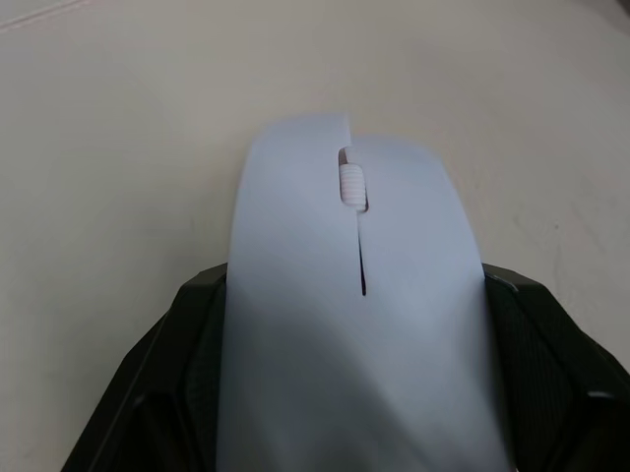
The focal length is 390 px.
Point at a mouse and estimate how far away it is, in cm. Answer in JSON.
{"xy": [357, 358], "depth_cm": 7.1}
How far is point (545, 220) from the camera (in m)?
0.118
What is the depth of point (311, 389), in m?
0.070
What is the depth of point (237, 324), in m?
0.077
